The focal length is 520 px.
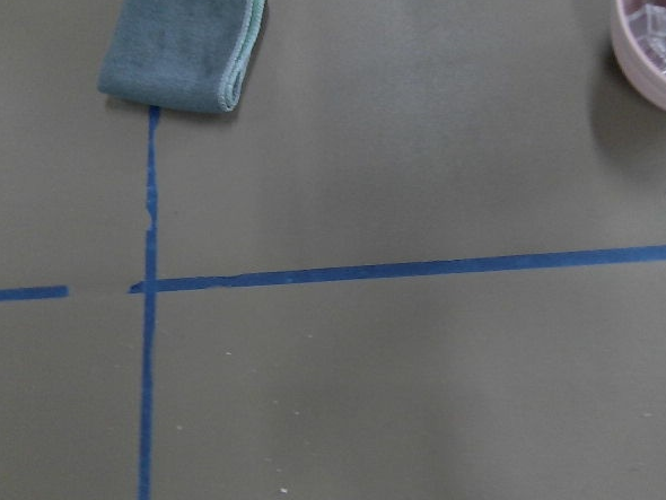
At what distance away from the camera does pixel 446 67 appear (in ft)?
1.288

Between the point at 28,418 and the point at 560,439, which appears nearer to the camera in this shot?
the point at 560,439

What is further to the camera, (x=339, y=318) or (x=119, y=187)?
(x=119, y=187)

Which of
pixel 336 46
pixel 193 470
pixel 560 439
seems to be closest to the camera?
pixel 560 439

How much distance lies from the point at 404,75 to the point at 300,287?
0.589 ft

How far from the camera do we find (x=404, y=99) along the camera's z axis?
396mm

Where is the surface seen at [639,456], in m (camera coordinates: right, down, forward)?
(0.198, 0.134, 0.333)

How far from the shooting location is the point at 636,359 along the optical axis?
341mm

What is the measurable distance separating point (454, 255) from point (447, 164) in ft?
0.222

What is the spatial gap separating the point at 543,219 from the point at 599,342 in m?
0.091

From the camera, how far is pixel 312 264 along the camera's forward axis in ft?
1.284

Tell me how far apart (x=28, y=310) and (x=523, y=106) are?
420 millimetres

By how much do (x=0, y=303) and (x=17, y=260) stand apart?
38 mm

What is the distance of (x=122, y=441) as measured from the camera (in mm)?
400

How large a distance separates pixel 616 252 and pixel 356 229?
18.0cm

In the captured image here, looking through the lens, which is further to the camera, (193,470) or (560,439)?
(193,470)

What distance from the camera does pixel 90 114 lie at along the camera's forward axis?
44.6cm

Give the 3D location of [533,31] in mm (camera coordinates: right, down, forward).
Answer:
(148, -162, 384)

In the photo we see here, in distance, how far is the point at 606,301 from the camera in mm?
349

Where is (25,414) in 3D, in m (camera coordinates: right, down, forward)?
(-0.246, 0.132, 0.419)

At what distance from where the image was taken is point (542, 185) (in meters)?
0.367

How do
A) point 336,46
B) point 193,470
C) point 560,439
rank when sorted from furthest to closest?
1. point 336,46
2. point 193,470
3. point 560,439

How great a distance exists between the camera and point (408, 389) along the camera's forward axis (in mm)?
366
